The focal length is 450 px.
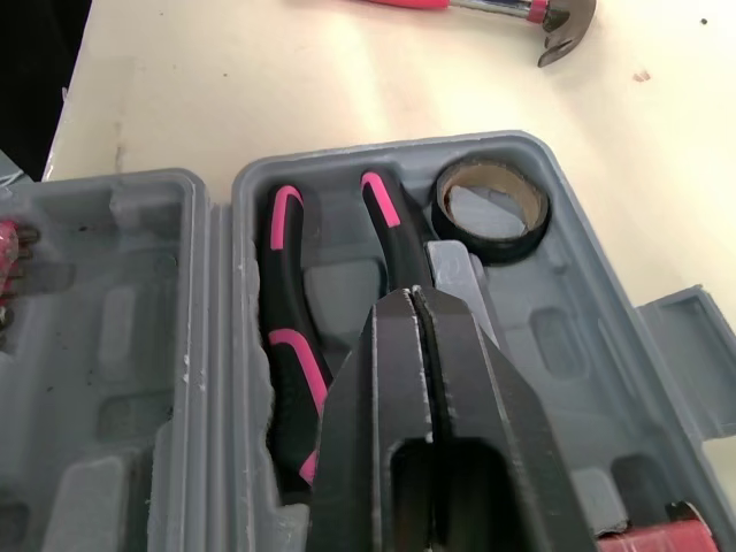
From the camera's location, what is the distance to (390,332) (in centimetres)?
7.0

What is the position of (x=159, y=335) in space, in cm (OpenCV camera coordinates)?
(-7.0, 1.9, 14.5)

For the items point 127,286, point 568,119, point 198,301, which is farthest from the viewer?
point 568,119

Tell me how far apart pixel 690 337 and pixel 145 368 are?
16.7 cm

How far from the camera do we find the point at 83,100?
216 millimetres

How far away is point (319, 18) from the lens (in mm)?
241

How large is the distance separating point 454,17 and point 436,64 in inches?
1.66

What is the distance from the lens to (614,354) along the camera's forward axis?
0.136 metres

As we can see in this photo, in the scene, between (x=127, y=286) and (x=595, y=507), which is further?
(x=127, y=286)

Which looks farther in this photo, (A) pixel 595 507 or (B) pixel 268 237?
(B) pixel 268 237

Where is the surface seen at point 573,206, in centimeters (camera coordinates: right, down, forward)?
(6.9, -2.5, 15.3)

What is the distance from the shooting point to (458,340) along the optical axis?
2.69 inches

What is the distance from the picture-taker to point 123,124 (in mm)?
209

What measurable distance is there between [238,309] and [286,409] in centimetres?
3.5

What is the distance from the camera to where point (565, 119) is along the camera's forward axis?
0.209 meters

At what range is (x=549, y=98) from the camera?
21.6cm

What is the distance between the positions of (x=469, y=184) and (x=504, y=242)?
1.23 inches

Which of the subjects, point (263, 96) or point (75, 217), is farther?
point (263, 96)

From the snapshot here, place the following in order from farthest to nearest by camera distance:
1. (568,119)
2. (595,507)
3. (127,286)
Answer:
(568,119) → (127,286) → (595,507)

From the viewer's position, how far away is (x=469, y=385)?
62mm

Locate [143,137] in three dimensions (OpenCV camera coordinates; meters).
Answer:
(-0.107, -0.066, 0.205)

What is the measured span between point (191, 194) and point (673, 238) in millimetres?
183

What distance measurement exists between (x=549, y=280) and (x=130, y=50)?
0.791 feet
